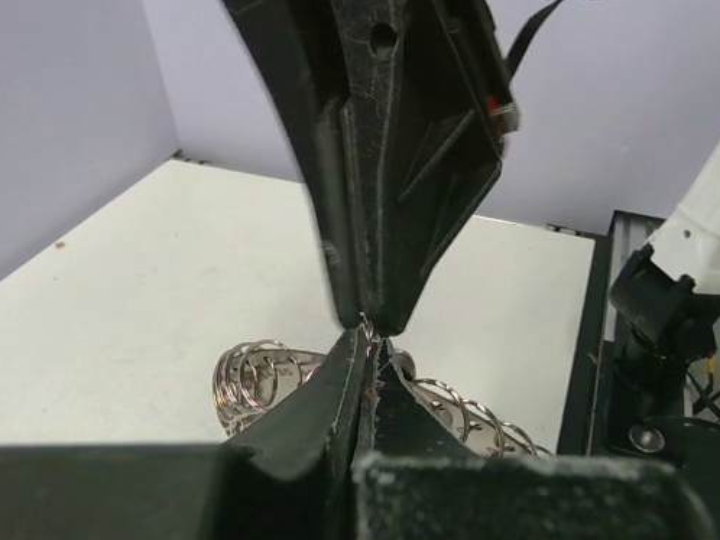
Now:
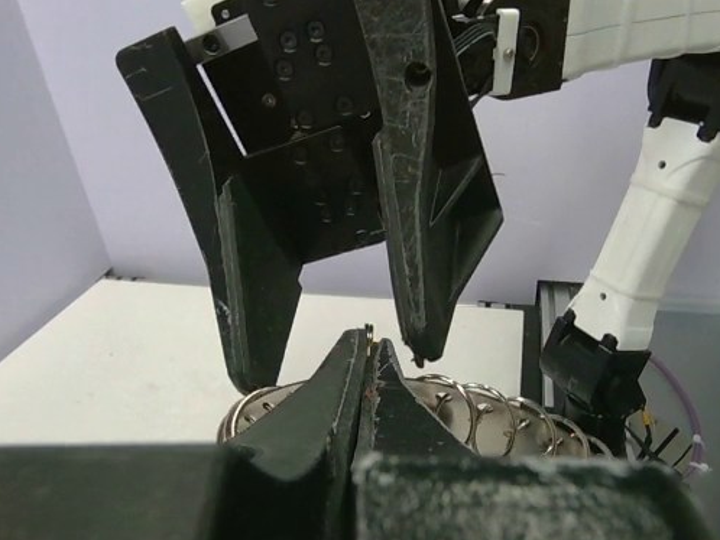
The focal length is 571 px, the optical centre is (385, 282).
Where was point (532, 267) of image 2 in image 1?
[610, 195]
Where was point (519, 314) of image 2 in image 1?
[590, 242]
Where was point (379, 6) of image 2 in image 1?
moved
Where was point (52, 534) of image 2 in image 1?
on the gripper
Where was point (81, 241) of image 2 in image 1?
[153, 119]
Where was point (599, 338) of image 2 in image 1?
[675, 278]
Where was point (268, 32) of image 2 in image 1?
out of view
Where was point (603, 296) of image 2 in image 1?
[687, 234]
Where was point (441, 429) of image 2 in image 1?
on the gripper
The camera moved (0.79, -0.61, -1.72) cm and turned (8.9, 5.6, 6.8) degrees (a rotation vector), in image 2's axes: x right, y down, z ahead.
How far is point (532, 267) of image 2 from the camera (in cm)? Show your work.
In image 1: (610, 195)
Lens distortion: small
With the camera's turn undone = (610, 195) rotated by (-8.9, -5.6, -6.8) degrees = (539, 264)
Disparity in x = 539 - 532 = 7 px, too small to triangulate
Depth by eye ~ 84.5 cm
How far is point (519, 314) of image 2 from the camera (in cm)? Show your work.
In image 1: (590, 242)
Lens distortion: small
With the camera's turn undone = (590, 242) rotated by (-8.9, -5.6, -6.8) degrees = (528, 311)
Disparity in x = 528 - 519 = 9 px, too small to triangulate
Depth by eye ~ 81.0 cm
